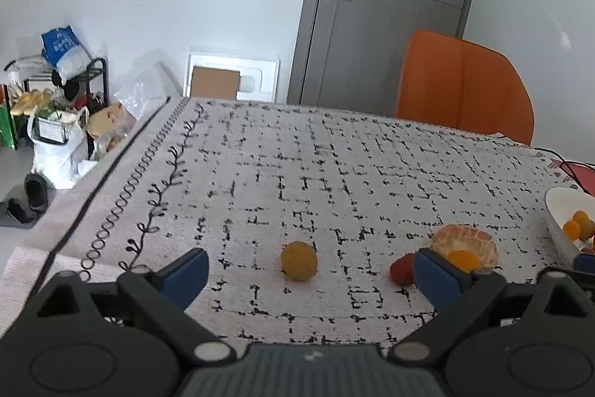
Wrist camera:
Query: To give the red fruit @ (403,269) more sideways clearance from the small yellow fruit @ (298,260), which way should the red fruit @ (403,269) be slid in the image, left or right?
Result: right
Query: Making a two-panel strip of the small yellow fruit @ (298,260) and the red fruit @ (403,269) arranged as they are in the photo, which panel goes on the right, the small yellow fruit @ (298,260) or the red fruit @ (403,269)?
Result: the red fruit
